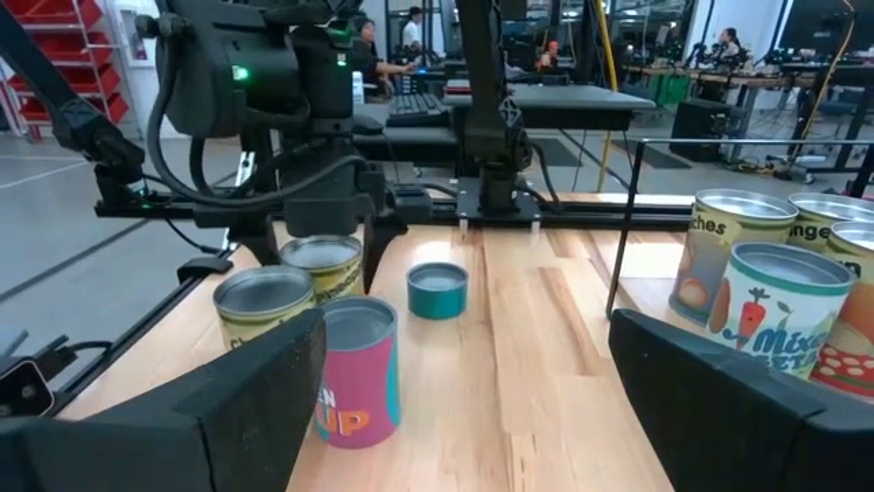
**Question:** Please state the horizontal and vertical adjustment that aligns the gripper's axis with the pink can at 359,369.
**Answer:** The alignment correction needed for the pink can at 359,369 in gripper coordinates is 5.6 cm to the left and 11.1 cm down.

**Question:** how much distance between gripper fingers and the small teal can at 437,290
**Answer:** That's about 32.8 cm.

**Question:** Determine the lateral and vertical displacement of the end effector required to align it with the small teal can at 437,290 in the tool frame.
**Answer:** Shift 0.6 cm to the left and 13.5 cm down.

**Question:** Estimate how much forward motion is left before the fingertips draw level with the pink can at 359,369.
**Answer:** Close to 13.5 cm.

